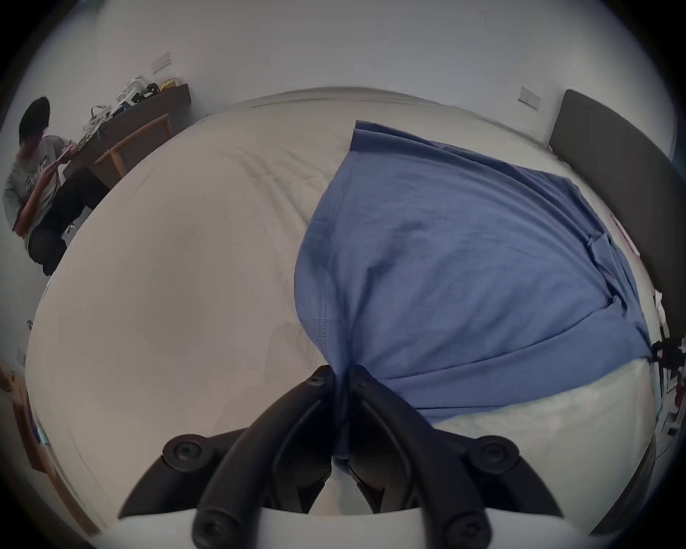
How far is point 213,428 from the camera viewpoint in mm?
92

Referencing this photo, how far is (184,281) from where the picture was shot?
0.500ft

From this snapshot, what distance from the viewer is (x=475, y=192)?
0.798 ft

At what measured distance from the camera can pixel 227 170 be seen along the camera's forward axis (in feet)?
0.876

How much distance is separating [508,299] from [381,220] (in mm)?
153

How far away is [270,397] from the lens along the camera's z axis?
0.108 meters

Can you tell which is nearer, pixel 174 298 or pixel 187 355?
pixel 187 355

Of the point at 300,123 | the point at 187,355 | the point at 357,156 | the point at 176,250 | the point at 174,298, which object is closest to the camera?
the point at 187,355

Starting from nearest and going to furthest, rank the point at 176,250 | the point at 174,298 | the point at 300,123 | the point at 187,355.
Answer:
1. the point at 187,355
2. the point at 174,298
3. the point at 176,250
4. the point at 300,123

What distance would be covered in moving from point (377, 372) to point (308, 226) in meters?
0.136

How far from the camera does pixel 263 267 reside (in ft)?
0.526

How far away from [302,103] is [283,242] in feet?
2.388

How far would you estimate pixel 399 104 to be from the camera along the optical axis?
58.8cm

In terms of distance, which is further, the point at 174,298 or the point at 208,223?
the point at 208,223

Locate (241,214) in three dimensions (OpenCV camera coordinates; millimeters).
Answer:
(-108, -63, 200)

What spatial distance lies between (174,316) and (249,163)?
0.247 meters

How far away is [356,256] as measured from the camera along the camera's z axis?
17.9cm

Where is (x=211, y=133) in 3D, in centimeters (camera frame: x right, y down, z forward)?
(-37.8, -40.6, 43.5)

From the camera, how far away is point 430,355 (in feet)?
0.477

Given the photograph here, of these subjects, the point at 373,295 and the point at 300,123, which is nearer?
the point at 373,295

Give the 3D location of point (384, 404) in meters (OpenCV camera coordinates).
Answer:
(0.016, 0.051, 0.071)

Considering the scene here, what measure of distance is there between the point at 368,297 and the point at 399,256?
0.166 ft

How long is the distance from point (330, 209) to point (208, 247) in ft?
0.417
